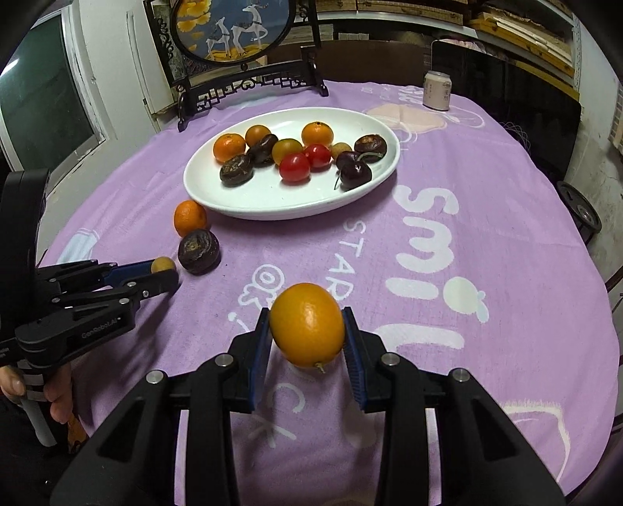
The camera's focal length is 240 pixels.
Measure the width of the small fruit @ (x=306, y=320) from the image. Answer: 3.2 centimeters
Give the depth of the purple cloth @ (x=463, y=260) relative to the camera. Answer: 16.9 centimeters
If you stretched a string from the purple cloth @ (x=463, y=260) straight to the white plate @ (x=264, y=199), how long would it be? Answer: 19.5 centimeters
what is distance of the small fruit @ (x=306, y=320) to the camera Answer: 9.6 centimeters
